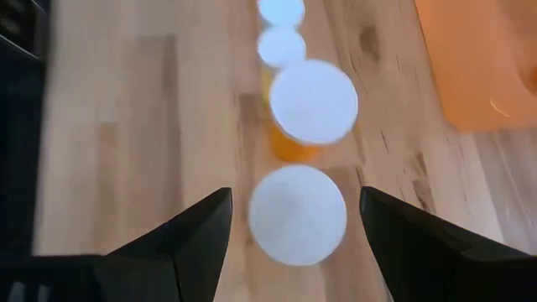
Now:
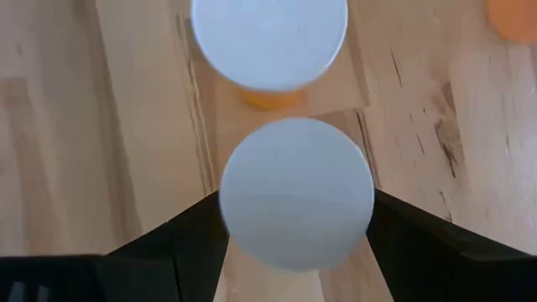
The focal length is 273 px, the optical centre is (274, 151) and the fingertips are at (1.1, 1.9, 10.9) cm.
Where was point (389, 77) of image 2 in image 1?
[380, 147]
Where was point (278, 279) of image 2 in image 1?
[289, 283]
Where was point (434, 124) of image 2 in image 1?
[412, 181]
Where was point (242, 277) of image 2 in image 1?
[261, 285]
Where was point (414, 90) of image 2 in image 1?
[397, 155]
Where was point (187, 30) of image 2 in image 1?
[240, 104]
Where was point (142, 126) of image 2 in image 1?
[198, 164]
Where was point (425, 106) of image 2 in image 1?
[405, 167]
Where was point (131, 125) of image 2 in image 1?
[190, 162]
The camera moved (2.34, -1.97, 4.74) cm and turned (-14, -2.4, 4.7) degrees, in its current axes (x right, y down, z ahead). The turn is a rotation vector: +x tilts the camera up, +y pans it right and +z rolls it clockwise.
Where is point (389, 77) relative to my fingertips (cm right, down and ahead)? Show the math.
Same point in image 1: (380, 147)
Lens distortion: small
With the camera's turn undone = (380, 147) rotated by (14, 2.4, -4.7) degrees = (394, 68)
Disparity in y = 68 − 77 = -9 px, too small to triangulate
Estimated depth ≈ 14.2 cm
Right of the camera = (x − centre x) × depth ÷ focal length = (389 − 274) × 14.2 ÷ 273 = 6.0 cm
Down from the camera = (y − centre y) × depth ÷ focal length = (77 − 151) × 14.2 ÷ 273 = -3.8 cm
From the fingertips = (right, down, depth) − fingertips = (6.0, -3.8, 14.2) − (1.1, 1.9, 10.9) = (4.9, -5.7, 3.3) cm
Between the fingers? no
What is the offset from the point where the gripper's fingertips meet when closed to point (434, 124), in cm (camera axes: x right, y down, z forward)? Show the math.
Same point in image 1: (412, 181)
Lens distortion: small
With the camera's turn undone = (412, 181) rotated by (14, 2.4, -4.7) degrees = (427, 102)
Disparity in y = 102 − 124 = -22 px
Pixels from centre = 102 − 151 = -49 px
Depth = (focal length × move down − pixels from centre × move ahead) ÷ disparity = (273 × (-1.97) − (-49) × 4.74) ÷ (-22) = (-537.81 − (-232.26)) ÷ (-22) = -305.55 ÷ (-22) = 13.9 cm
Right of the camera = (x − centre x) × depth ÷ focal length = (434 − 274) × 13.9 ÷ 273 = 8.1 cm
Down from the camera = (y − centre y) × depth ÷ focal length = (124 − 151) × 13.9 ÷ 273 = -1.4 cm
From the fingertips = (right, down, depth) − fingertips = (8.1, -1.4, 13.9) − (1.1, 1.9, 10.9) = (7.0, -3.3, 3.0) cm
Between the fingers? no
